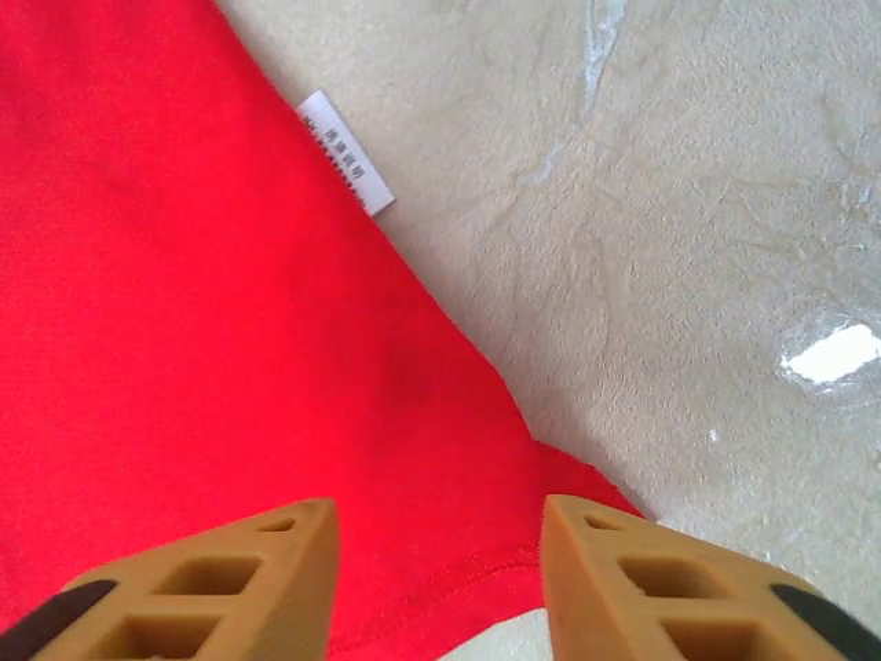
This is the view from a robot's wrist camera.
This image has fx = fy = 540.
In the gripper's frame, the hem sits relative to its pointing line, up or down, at 0.043 meters down.
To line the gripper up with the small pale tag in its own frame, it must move 0.053 meters up.
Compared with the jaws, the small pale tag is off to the left.
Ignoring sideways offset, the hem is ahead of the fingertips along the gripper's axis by 0.023 meters.
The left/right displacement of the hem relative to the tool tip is 0.003 meters to the right.
